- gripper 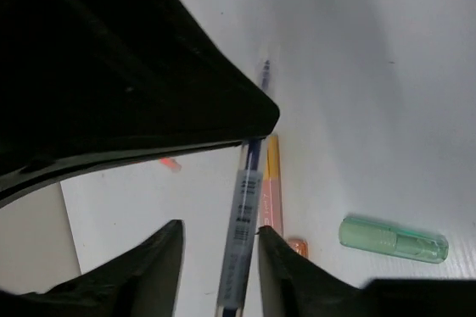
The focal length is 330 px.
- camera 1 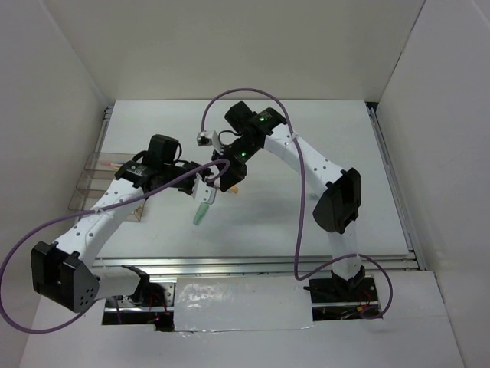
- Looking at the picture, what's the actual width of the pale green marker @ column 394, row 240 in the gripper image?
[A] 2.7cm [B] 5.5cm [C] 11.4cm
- [A] 2.7cm
